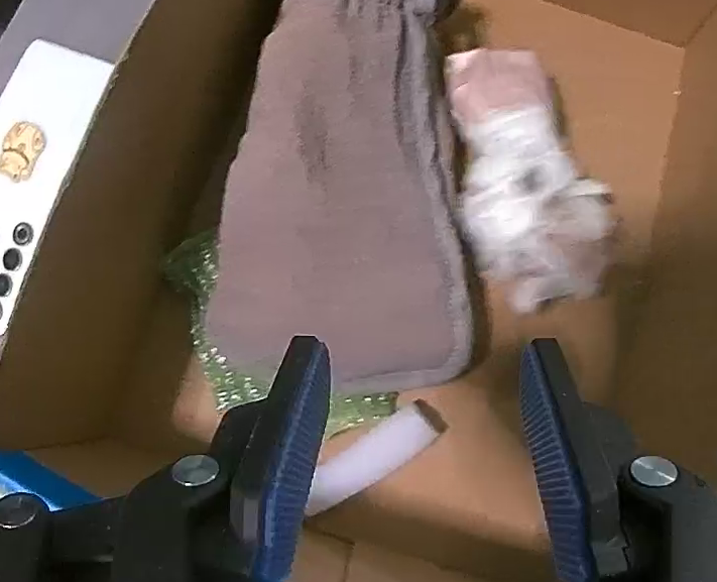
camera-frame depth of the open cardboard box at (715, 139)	8.9 in
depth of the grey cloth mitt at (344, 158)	9.8 in
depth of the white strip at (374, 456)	10.3 in
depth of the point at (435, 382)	10.2 in
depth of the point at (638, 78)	11.5 in
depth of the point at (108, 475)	8.9 in
